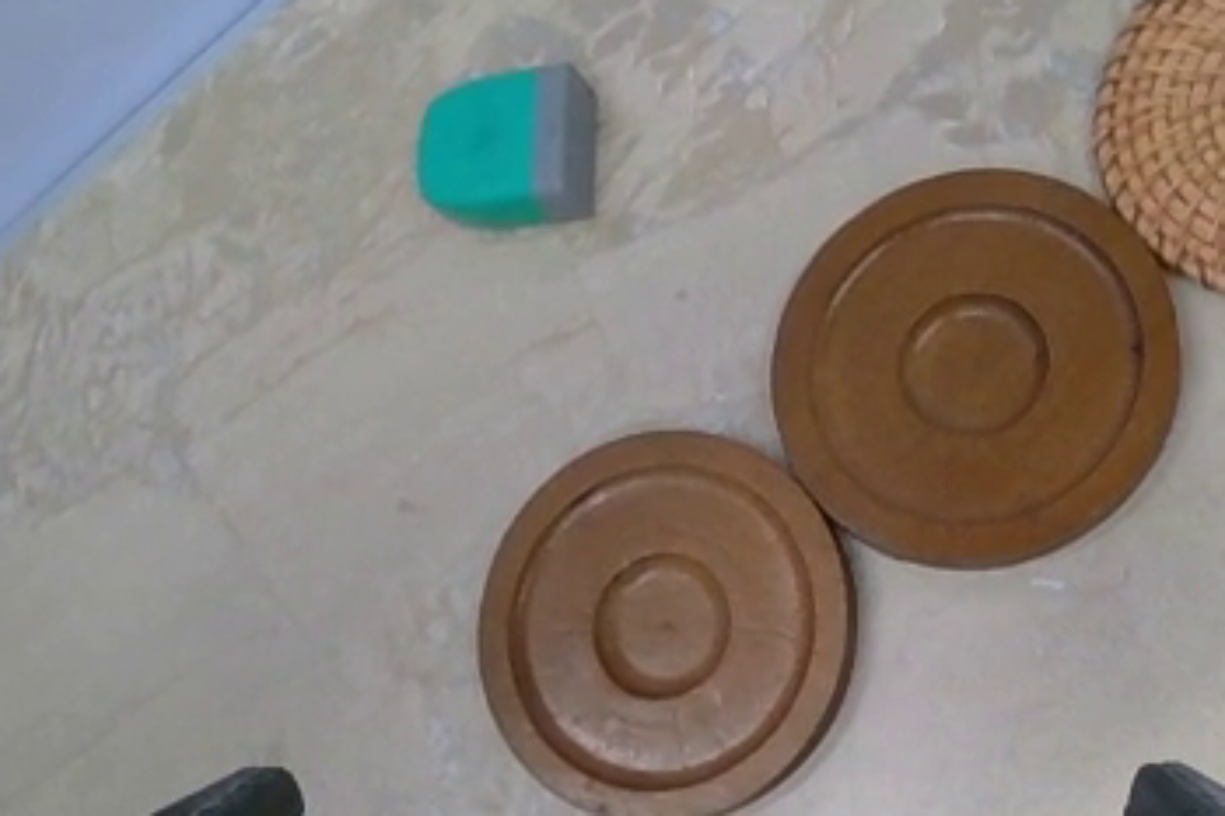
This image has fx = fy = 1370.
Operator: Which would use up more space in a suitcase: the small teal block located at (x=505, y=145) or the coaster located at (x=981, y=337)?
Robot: the coaster
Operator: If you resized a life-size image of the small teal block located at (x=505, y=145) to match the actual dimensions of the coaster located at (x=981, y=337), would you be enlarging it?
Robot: yes
